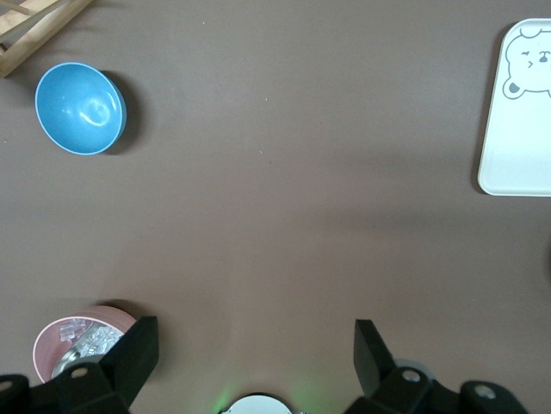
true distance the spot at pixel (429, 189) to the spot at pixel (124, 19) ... 571 millimeters
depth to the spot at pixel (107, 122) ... 549 millimeters
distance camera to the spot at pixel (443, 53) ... 519 millimeters
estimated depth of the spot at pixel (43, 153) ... 581 millimeters
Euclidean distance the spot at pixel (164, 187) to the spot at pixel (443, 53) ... 509 millimeters
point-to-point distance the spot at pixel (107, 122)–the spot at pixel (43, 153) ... 141 millimeters
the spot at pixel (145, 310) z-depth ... 656 millimeters
